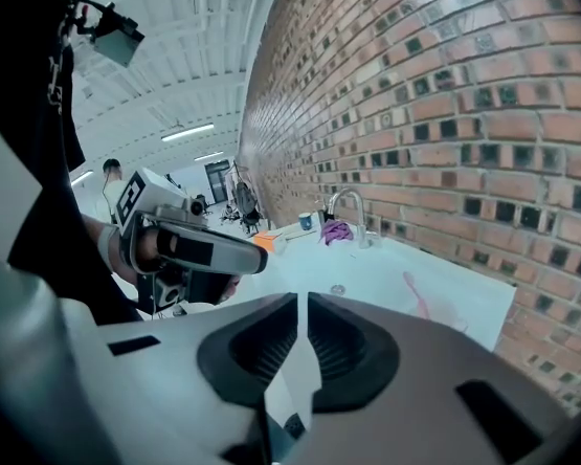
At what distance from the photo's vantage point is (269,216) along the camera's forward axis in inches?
115.07

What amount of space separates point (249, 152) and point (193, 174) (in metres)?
3.77

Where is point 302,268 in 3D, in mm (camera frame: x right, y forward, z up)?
(44, 612, -142)

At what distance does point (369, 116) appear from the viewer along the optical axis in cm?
41.8

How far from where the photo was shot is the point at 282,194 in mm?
1743

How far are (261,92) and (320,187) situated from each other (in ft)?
4.46

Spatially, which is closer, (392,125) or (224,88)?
(392,125)

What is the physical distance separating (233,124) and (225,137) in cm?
86.5

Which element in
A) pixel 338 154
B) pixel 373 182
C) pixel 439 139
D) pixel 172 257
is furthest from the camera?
pixel 338 154

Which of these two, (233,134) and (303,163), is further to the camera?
(233,134)

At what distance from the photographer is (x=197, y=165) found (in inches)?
207.69

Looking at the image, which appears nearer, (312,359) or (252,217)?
(312,359)

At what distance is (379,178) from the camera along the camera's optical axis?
492 millimetres

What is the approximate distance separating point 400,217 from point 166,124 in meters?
4.59

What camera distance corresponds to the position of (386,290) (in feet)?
1.30

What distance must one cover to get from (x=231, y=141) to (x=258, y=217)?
398.4cm

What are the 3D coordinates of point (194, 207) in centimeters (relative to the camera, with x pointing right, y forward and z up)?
(-12.8, 19.2, 3.1)

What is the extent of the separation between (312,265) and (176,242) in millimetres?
534

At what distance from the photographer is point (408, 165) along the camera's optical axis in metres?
0.37

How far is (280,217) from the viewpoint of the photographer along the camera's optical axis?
7.230 ft

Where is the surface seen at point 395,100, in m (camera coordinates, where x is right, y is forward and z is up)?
(0.298, 0.308, 0.377)

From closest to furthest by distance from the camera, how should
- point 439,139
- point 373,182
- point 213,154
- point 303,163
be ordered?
point 439,139 < point 373,182 < point 303,163 < point 213,154

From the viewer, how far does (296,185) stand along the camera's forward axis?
1.25 m
